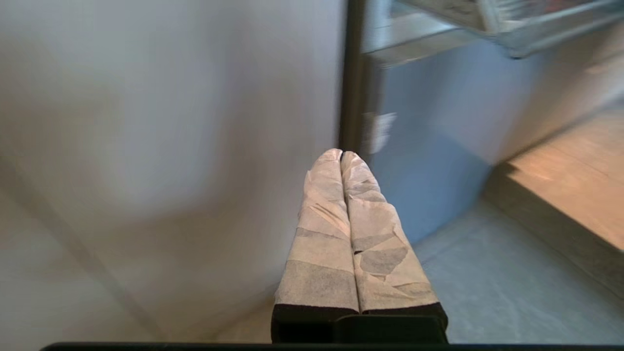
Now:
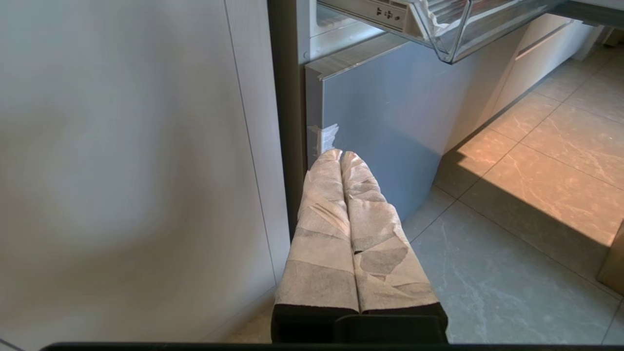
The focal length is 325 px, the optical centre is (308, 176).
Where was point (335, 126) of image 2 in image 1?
[392, 114]
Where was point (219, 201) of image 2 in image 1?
[274, 174]
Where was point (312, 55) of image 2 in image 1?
[376, 46]
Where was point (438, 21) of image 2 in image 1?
[508, 18]
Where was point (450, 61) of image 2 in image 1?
[518, 56]
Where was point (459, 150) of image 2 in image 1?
[511, 162]
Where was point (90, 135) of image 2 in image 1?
[180, 96]
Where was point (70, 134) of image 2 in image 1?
[166, 94]
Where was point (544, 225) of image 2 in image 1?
[600, 251]
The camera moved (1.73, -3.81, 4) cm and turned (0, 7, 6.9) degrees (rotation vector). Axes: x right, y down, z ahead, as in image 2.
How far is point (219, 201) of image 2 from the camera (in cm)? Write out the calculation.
In image 1: (274, 174)
Lens distortion: small
With the camera's turn undone = (274, 174) rotated by (0, -7, -6.9) degrees = (233, 181)
Parallax in y = 181 - 201 = -20 px
Pixels from centre = 181 - 176 = 5 px
Depth = (focal length * move down - pixels from centre * move ahead) / parallax = (325 * (-3.81) - 5 * 4) / (-20) = (-1238.25 - 20) / (-20) = -1258.25 / (-20) = 62.9 cm
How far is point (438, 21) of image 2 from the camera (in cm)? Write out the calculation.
In image 1: (508, 18)
Lens distortion: small
With the camera's turn undone = (508, 18) rotated by (0, -7, -6.9) degrees = (438, 8)
Parallax in y = 8 - 21 = -13 px
Pixels from centre = 8 - 176 = -168 px
Depth = (focal length * move down - pixels from centre * move ahead) / parallax = (325 * (-3.81) - (-168) * 4) / (-13) = (-1238.25 - (-672)) / (-13) = -566.25 / (-13) = 43.6 cm
